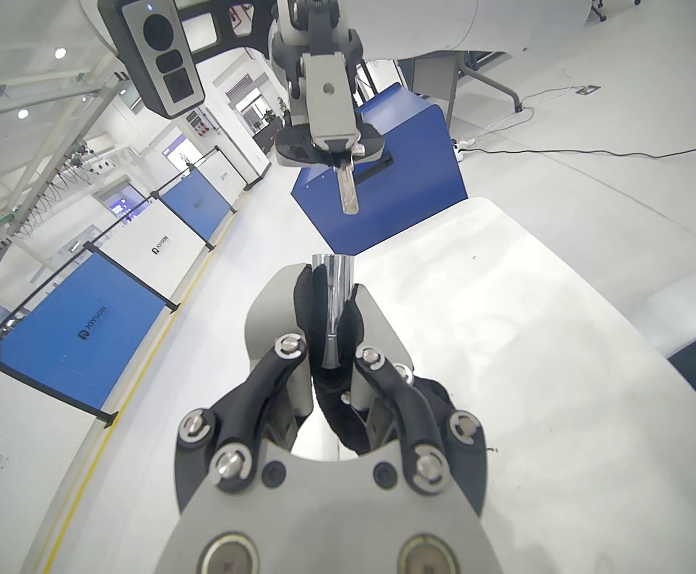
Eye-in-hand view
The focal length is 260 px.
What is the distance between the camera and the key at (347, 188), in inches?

5.1 in.

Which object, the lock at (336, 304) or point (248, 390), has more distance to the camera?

The lock at (336, 304).

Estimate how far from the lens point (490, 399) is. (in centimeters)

32.2 cm.

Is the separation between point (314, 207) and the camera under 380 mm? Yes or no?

No.

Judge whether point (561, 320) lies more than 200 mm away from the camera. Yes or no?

Yes.

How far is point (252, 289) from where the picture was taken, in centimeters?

240.0 cm.

